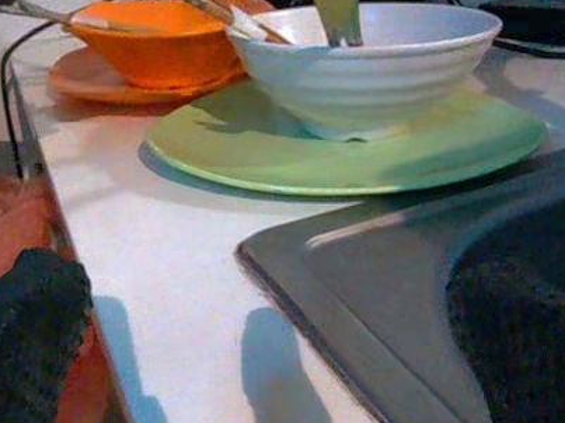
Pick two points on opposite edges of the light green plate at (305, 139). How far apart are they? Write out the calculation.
True size ~ 21.8 cm
Endpoints: (149, 135), (536, 147)
Size in the image = sqrt((536 - 149)**2 + (147 - 135)**2) = 387 px
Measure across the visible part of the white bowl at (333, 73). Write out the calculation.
True size ~ 12.2 cm
Endpoints: (252, 78), (477, 65)
Size in the image = sqrt((477 - 252)**2 + (78 - 65)**2) = 225 px
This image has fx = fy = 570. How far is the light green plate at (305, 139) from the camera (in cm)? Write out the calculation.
Depth = focal length * true size / size in the image = 570 * 21.8 / 387 = 32.1 cm
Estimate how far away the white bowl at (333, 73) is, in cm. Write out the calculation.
Depth = focal length * true size / size in the image = 570 * 12.2 / 225 = 30.9 cm
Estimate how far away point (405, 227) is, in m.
0.254
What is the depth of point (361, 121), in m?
0.314
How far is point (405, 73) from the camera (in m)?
0.282
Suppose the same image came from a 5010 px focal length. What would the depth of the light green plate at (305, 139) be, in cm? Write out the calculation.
Depth = focal length * true size / size in the image = 5010 * 21.8 / 387 = 282.2 cm
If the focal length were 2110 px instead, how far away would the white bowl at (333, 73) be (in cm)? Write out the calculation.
Depth = focal length * true size / size in the image = 2110 * 12.2 / 225 = 114.4 cm
